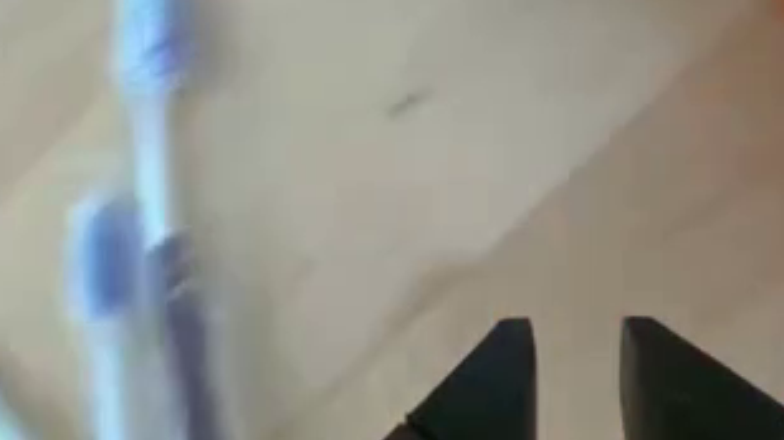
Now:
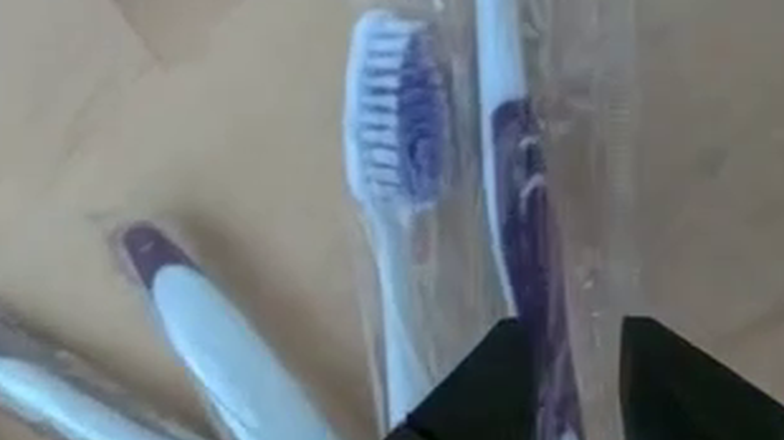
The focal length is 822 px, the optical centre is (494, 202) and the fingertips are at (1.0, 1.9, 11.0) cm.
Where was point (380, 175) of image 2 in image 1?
[88, 300]
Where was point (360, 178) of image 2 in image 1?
[79, 308]
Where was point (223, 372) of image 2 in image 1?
out of view
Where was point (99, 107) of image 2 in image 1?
out of view
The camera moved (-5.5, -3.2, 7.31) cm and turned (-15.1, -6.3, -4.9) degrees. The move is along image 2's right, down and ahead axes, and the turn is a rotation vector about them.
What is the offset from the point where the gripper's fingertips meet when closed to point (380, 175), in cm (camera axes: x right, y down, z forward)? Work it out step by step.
Same point in image 1: (88, 300)
Lens distortion: small
With the camera's turn undone = (88, 300) rotated by (15.1, 6.3, 4.9) degrees = (195, 52)
Disparity in x = 195 − 380 = -185 px
Pixels from centre = 195 − 494 = -299 px
Depth = (focal length × move right − pixels from centre × move ahead) ÷ disparity = (822 × (-5.5) − (-299) × 7.31) ÷ (-185) = (-4521 − (-2185.69)) ÷ (-185) = -2335.31 ÷ (-185) = 12.6 cm
Right of the camera = (x − centre x) × depth ÷ focal length = (380 − 494) × 12.6 ÷ 822 = -1.7 cm
Down from the camera = (y − centre y) × depth ÷ focal length = (175 − 202) × 12.6 ÷ 822 = -0.4 cm
Offset = (right, down, depth) − fingertips = (-1.7, -0.4, 12.6) − (1.0, 1.9, 11.0) = (-2.7, -2.3, 1.6) cm
Between the fingers? no
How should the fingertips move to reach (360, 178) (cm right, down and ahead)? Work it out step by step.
Same point in image 1: (79, 308)
Lens distortion: small
With the camera's turn undone = (79, 308) rotated by (15.1, 6.3, 4.9) degrees = (187, 60)
Disparity in x = 187 − 360 = -173 px
Pixels from centre = 187 − 494 = -307 px
Depth = (focal length × move right − pixels from centre × move ahead) ÷ disparity = (822 × (-5.5) − (-307) × 7.31) ÷ (-173) = (-4521 − (-2244.17)) ÷ (-173) = -2276.83 ÷ (-173) = 13.2 cm
Right of the camera = (x − centre x) × depth ÷ focal length = (360 − 494) × 13.2 ÷ 822 = -2.2 cm
Down from the camera = (y − centre y) × depth ÷ focal length = (178 − 202) × 13.2 ÷ 822 = -0.4 cm
Offset = (right, down, depth) − fingertips = (-2.2, -0.4, 13.2) − (1.0, 1.9, 11.0) = (-3.2, -2.3, 2.2) cm
Between the fingers? no
